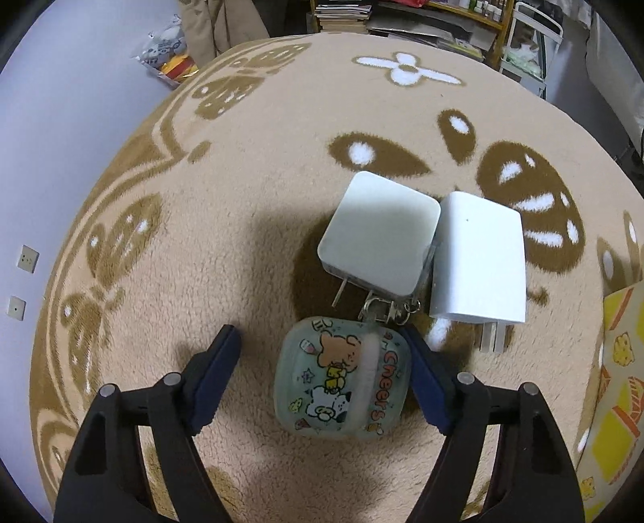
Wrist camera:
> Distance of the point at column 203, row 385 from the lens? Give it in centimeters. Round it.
7
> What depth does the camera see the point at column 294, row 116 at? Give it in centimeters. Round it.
17
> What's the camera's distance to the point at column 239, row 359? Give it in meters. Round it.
0.12
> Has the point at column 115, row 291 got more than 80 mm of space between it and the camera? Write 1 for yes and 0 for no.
1
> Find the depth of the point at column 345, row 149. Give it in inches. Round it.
6
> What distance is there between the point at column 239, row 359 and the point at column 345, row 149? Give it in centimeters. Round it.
14
